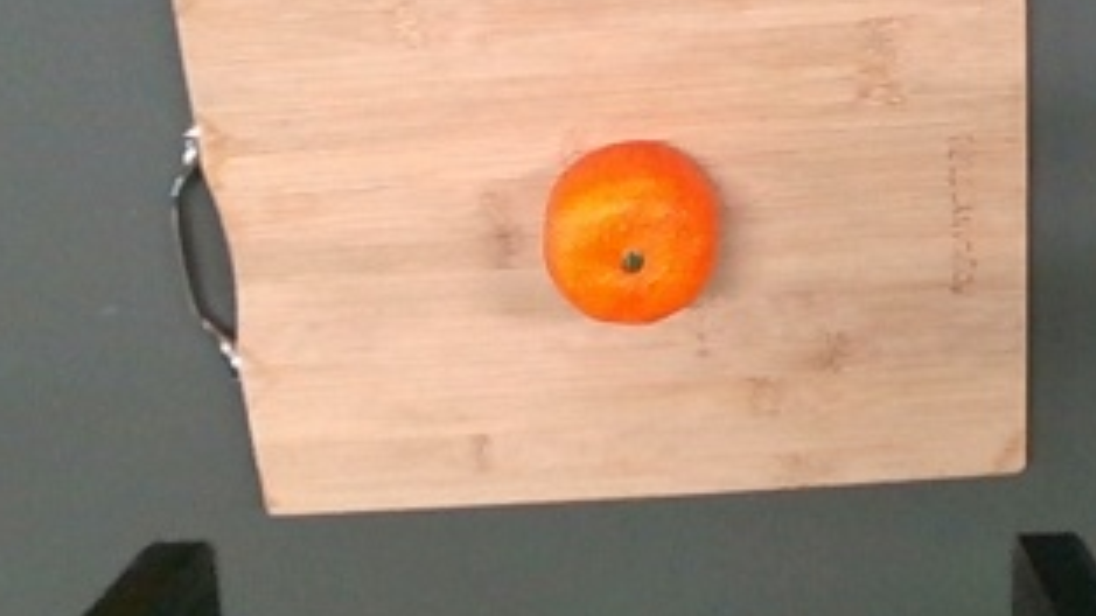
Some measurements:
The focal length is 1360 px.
[request] Tell me how wide the orange is.
[reply] 2.6 inches
[request] Depth estimate for the orange, please.
[reply] 19.6 inches
